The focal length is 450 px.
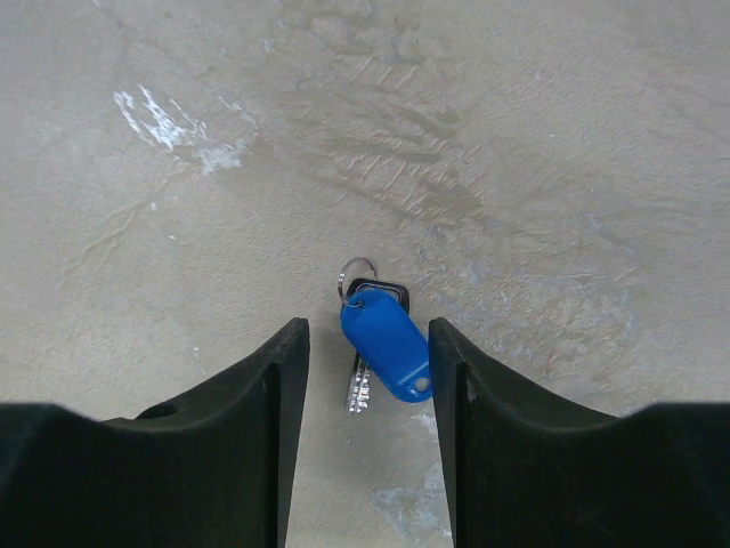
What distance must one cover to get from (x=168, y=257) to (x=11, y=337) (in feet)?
0.21

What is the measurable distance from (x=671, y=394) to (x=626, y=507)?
169 mm

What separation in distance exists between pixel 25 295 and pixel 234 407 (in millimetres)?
128

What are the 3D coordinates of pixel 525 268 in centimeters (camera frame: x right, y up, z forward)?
(5.6, 0.4, 16.5)

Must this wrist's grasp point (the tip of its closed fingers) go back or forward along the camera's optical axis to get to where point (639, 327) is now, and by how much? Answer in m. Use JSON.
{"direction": "forward", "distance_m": 0.022}

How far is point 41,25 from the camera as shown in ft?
0.47

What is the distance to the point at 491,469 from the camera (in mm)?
73

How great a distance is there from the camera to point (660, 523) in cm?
3.6

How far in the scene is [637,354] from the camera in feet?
0.57

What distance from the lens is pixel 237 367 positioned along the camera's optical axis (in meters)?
0.10

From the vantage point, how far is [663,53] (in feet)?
0.51

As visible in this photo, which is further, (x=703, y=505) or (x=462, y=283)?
(x=462, y=283)

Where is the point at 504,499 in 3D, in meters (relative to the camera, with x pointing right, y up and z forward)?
(0.020, -0.033, 0.066)

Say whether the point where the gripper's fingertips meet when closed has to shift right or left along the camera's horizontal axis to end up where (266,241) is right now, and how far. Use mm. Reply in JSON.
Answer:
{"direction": "left", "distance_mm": 36}

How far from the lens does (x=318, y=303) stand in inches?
6.42

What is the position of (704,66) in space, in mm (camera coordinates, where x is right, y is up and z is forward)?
(118, 76, 157)

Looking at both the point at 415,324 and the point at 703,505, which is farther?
the point at 415,324

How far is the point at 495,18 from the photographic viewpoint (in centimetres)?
15.1

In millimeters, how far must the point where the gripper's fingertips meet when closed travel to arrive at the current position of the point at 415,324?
20

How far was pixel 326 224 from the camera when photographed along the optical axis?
159mm

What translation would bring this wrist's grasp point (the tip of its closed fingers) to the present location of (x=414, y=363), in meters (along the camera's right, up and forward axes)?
(0.016, -0.014, 0.009)

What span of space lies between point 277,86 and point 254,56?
0.01 meters

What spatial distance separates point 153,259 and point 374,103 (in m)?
0.10

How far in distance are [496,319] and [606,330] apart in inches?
1.72
